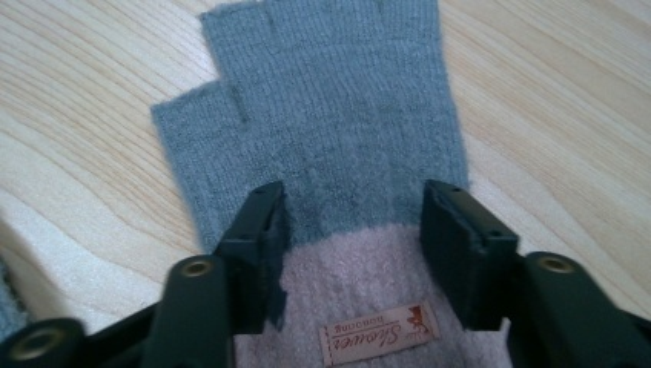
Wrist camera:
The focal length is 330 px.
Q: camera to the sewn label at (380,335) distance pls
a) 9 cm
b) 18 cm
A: a
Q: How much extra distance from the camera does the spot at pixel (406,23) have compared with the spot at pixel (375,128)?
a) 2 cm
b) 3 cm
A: b
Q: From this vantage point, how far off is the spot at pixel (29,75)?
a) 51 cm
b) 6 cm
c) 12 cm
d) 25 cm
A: c
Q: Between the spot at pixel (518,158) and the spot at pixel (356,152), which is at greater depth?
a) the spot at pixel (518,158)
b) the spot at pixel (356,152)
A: a
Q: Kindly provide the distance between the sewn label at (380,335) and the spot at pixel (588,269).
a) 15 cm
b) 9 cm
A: b
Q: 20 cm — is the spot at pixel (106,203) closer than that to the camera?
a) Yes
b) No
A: a
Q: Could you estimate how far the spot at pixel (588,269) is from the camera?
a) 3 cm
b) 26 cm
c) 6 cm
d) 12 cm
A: d
